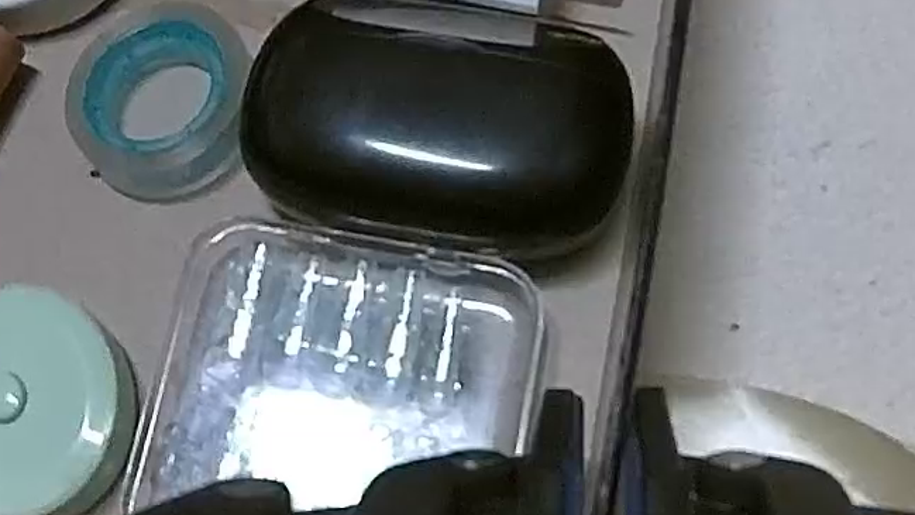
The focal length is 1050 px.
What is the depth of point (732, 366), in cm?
21.4
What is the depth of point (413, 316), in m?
0.20
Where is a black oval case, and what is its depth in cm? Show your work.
Pixel: (419, 119)
Opposite edges: (417, 237), (458, 6)
Span in the image = sqrt((458 - 417)^2 + (237 - 6)^2) = 235 px
Physical span ≈ 4.9 cm
Depth = focal length * physical span / span in the image = 1050 * 4.9 / 235 = 21.9 cm
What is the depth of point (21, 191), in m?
0.22
